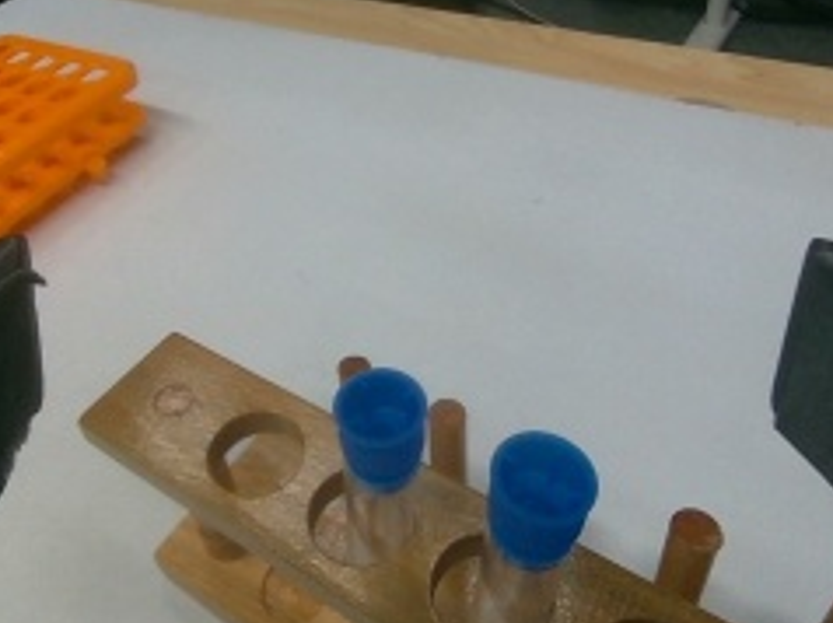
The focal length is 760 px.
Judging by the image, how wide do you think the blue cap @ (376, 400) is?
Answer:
0.015 meters.
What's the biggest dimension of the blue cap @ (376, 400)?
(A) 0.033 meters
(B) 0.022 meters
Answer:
(B) 0.022 meters
